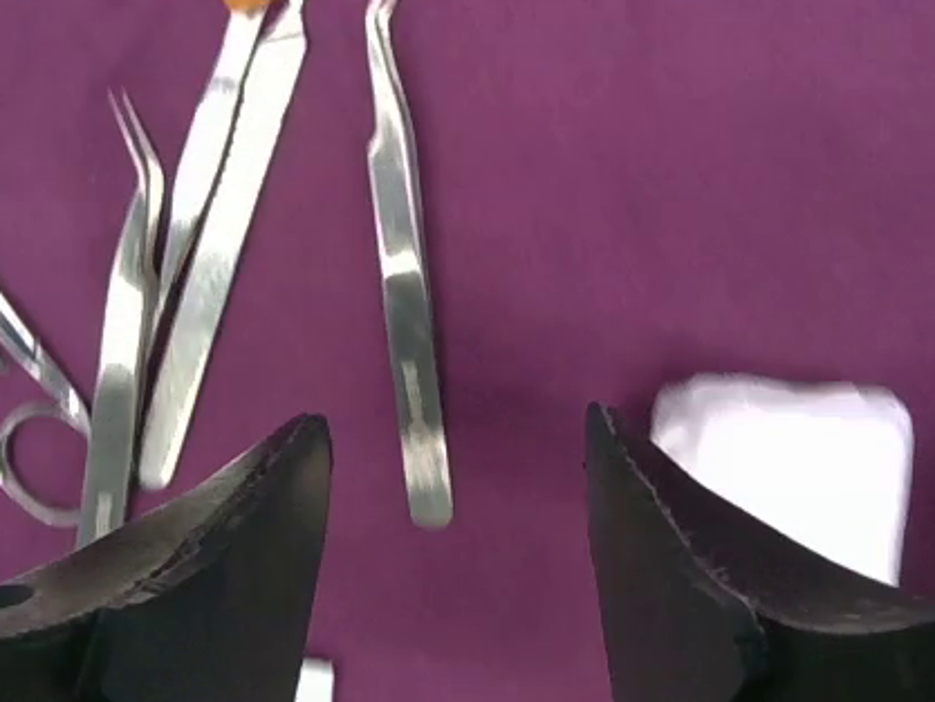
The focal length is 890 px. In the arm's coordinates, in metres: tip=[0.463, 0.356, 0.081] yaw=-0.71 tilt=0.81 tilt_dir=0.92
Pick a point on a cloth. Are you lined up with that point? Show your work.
Cloth: pixel (799, 75)
Spot straight below the gripper: (475, 393)
Gap right in the picture ≈ 0.066 m
Gap up in the picture ≈ 0.063 m
Picture right, in the arm's axes = (cos(yaw), sin(yaw)) = (cos(-0.71), sin(-0.71)) = (0.758, -0.652)
Picture up, in the arm's axes = (-sin(yaw), cos(yaw)) = (0.652, 0.758)
Move = gap right × picture right + gap up × picture up = 0.066 × (0.758, -0.652) + 0.063 × (0.652, 0.758) = (0.091, 0.005) m
Target = tip + move = (0.463, 0.356) + (0.091, 0.005) = (0.554, 0.361) m
Length of the move = √(0.091² + 0.005²) = 0.091 m
Lined up (within 0.02 m)? 0.091 ≥ 0.02, so no
